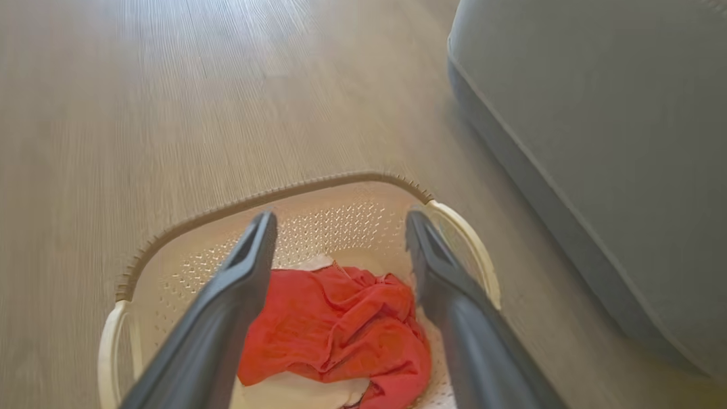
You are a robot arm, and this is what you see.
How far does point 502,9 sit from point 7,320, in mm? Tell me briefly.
Looks like 720 mm.
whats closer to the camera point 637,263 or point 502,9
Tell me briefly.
Point 637,263, by the look of it.
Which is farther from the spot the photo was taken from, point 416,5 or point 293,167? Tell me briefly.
I'd go with point 416,5.
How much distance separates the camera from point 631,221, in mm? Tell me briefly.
That's 340 mm.
